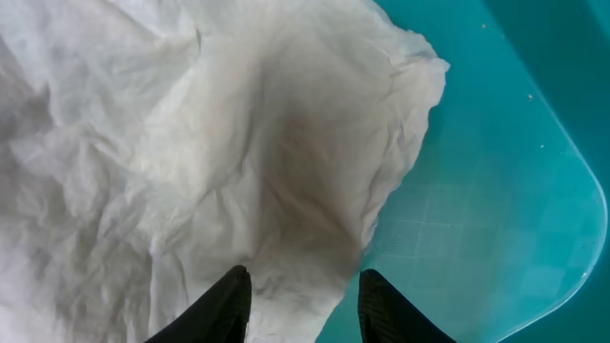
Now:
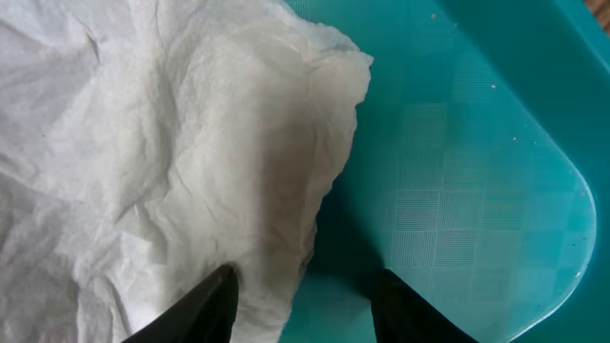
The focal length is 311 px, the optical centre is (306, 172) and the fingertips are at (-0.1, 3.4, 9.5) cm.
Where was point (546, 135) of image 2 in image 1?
[572, 146]
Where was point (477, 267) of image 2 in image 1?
[495, 261]
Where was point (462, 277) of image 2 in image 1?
[479, 270]
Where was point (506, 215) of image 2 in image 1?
[526, 216]
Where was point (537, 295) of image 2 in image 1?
[544, 291]
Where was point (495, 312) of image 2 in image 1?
[504, 305]
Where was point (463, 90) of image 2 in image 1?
[504, 98]
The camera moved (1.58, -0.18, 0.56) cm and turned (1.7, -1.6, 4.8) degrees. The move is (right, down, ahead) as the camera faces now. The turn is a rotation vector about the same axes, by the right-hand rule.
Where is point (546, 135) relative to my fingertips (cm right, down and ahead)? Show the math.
In image 1: (572, 146)
Lens distortion: small
Without the rotation = (572, 146) rotated by (-1.7, 1.6, -4.8) degrees = (584, 132)
Shift in x = 584 - 546 = 38 px
Pixels from centre = 584 - 306 = 278 px
Depth = (focal length * move right - pixels from centre * move ahead) / shift = (311 * 1.58 - 278 * 0.56) / 38 = (491.38 - 155.68) / 38 = 335.7 / 38 = 8.8 cm
Right of the camera = (x - centre x) * depth / focal length = (546 - 306) * 8.8 / 311 = 6.8 cm
Down from the camera = (y - centre y) * depth / focal length = (135 - 172) * 8.8 / 311 = -1.0 cm
From the fingertips = (right, down, depth) - fingertips = (6.8, -1.0, 8.8) - (-0.1, 3.4, 9.5) = (6.9, -4.4, -0.7) cm
Between the fingers? no
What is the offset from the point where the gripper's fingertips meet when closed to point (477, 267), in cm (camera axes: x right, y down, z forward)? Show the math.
In image 1: (495, 261)
Lens distortion: small
Without the rotation = (495, 261) rotated by (-1.7, 1.6, -4.8) degrees = (516, 256)
Shift in x = 516 - 477 = 39 px
Pixels from centre = 516 - 306 = 210 px
Depth = (focal length * move right - pixels from centre * move ahead) / shift = (311 * 1.58 - 210 * 0.56) / 39 = (491.38 - 117.6) / 39 = 373.78 / 39 = 9.6 cm
Right of the camera = (x - centre x) * depth / focal length = (477 - 306) * 9.6 / 311 = 5.3 cm
Down from the camera = (y - centre y) * depth / focal length = (267 - 172) * 9.6 / 311 = 2.9 cm
From the fingertips = (right, down, depth) - fingertips = (5.3, 2.9, 9.6) - (-0.1, 3.4, 9.5) = (5.4, -0.5, 0.1) cm
Between the fingers? no
